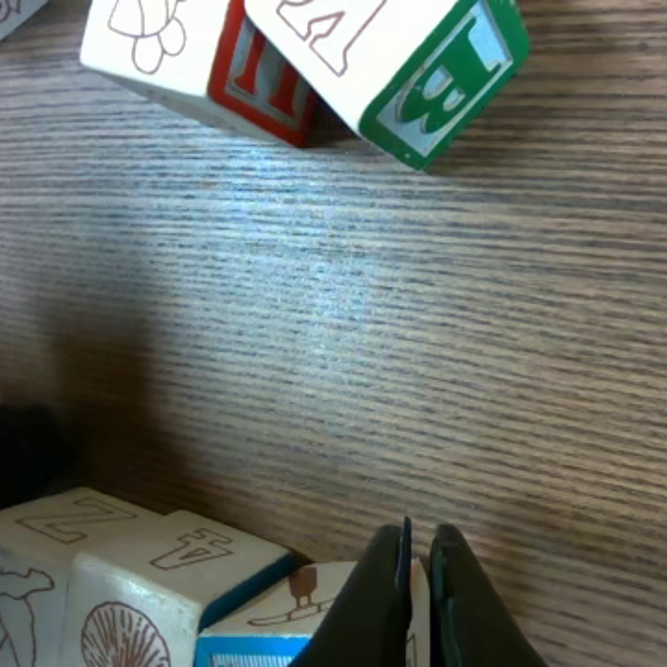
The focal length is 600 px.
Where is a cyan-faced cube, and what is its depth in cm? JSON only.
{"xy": [162, 580], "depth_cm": 10.4}
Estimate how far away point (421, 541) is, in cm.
11.8
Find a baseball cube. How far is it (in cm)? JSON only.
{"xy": [23, 543], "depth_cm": 11.3}
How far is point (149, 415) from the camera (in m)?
0.14
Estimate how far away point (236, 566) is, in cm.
11.4
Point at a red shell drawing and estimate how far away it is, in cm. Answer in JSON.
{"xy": [121, 636], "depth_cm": 10.3}
